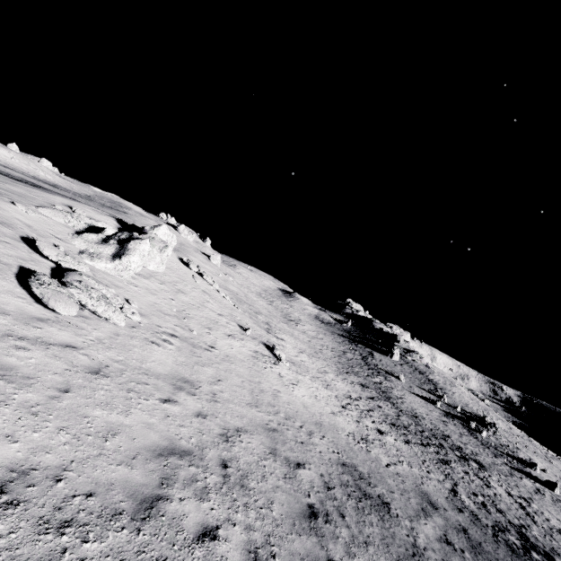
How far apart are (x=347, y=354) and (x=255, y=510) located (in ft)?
188

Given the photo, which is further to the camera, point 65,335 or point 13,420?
point 65,335

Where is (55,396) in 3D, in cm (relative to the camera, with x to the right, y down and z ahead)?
(-460, 237, 590)

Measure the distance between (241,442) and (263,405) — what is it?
4510 millimetres

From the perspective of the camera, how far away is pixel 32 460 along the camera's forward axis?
176 inches

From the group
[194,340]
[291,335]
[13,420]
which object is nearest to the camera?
[13,420]

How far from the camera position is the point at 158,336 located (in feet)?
41.5

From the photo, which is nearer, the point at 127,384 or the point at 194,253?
the point at 127,384

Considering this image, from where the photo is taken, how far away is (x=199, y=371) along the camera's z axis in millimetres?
12328

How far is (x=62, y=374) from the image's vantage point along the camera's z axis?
663 centimetres

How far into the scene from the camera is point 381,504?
11.0 m

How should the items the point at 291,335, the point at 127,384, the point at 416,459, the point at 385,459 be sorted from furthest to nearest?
the point at 291,335 > the point at 416,459 > the point at 385,459 > the point at 127,384

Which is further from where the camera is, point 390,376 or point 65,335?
point 390,376

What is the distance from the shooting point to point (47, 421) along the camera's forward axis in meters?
5.25

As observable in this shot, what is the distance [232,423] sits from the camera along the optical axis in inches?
396

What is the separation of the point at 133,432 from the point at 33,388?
84.8 inches

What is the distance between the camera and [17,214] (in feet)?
43.4

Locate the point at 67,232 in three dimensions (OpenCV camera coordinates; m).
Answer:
(-11.49, -2.60, 15.58)

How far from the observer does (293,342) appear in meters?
41.1

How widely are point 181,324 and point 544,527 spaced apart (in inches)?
1070

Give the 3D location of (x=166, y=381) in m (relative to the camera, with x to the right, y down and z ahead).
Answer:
(-3.81, 3.41, 9.66)

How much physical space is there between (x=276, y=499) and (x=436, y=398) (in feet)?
196

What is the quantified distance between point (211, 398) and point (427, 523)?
399 inches
